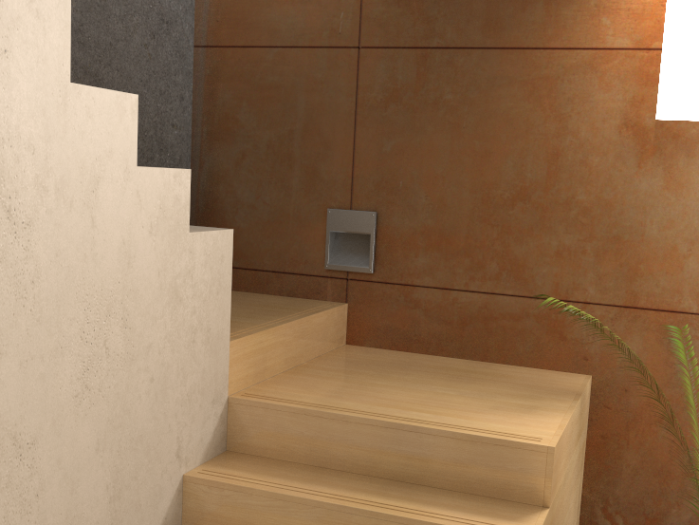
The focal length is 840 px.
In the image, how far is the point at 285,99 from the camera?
3.67 m

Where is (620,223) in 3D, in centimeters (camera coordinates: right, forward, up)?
(104, 318, 15)

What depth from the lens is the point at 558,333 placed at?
330 cm

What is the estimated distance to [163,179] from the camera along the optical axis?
7.56 ft

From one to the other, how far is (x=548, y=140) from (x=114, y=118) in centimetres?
179

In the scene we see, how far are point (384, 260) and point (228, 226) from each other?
0.76 m

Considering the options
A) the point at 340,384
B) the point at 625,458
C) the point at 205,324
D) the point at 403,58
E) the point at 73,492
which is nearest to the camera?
the point at 73,492

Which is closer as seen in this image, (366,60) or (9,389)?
(9,389)

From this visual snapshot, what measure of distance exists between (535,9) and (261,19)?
3.89 ft

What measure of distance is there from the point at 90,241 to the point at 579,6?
209 cm

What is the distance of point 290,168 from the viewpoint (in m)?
3.69

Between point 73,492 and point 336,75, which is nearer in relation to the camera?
point 73,492

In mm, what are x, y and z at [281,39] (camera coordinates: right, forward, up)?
(-291, 3655, 956)

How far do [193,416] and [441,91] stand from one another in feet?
5.47

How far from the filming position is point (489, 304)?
3397 mm

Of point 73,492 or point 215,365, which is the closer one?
point 73,492

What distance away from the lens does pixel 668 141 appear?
122 inches

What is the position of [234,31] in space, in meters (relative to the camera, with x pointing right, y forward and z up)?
(-0.50, 3.73, 1.01)

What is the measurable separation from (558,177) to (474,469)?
1.33 m

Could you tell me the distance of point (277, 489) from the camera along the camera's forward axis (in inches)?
95.5

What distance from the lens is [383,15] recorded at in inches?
137

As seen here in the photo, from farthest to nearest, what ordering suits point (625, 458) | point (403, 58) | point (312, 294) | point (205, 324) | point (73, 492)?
point (312, 294), point (403, 58), point (625, 458), point (205, 324), point (73, 492)

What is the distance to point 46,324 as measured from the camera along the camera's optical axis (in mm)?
1934
